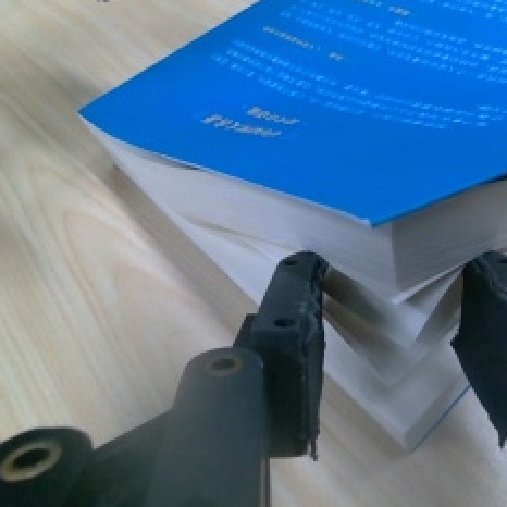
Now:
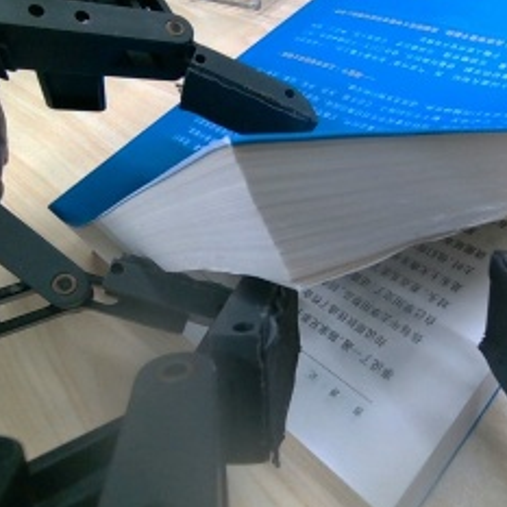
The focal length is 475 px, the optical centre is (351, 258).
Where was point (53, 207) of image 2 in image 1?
[83, 113]
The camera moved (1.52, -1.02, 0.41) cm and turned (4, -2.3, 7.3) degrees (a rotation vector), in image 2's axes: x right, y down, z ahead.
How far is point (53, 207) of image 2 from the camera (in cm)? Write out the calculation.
In image 1: (83, 113)
Lens distortion: small
With the camera's turn undone = (83, 113) rotated by (-4, 2.3, -7.3) degrees = (98, 184)
Shift in x = 98 - 53 = 45 px
Pixels from centre = 98 - 351 = -253 px
Depth = (focal length * move right - pixels from centre * move ahead) / shift = (475 * 1.52 - (-253) * 0.41) / 45 = (722 - (-103.73)) / 45 = 825.73 / 45 = 18.3 cm
